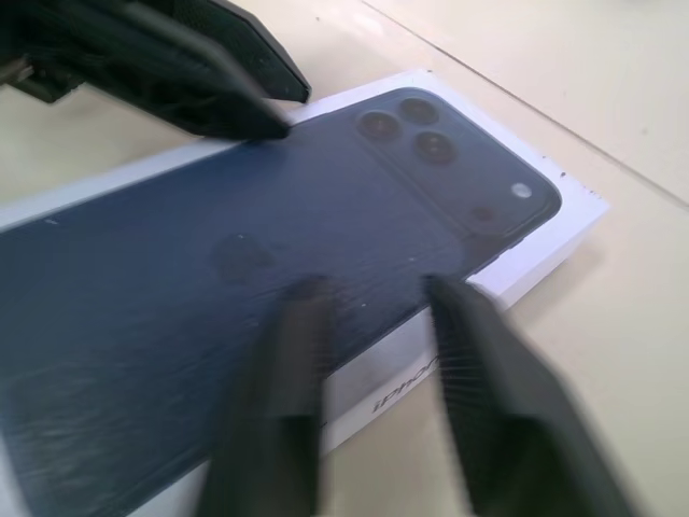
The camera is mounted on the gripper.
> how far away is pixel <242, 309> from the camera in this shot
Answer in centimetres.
Approx. 9.5 centimetres.
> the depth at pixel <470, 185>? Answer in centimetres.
Approx. 13.4 centimetres.
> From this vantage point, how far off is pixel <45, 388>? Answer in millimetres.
Approx. 85 millimetres.
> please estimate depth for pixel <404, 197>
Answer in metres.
Approx. 0.126 metres.
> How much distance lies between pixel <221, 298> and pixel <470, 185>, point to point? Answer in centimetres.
Approx. 8.4 centimetres.
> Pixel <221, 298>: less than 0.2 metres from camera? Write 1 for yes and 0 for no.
1
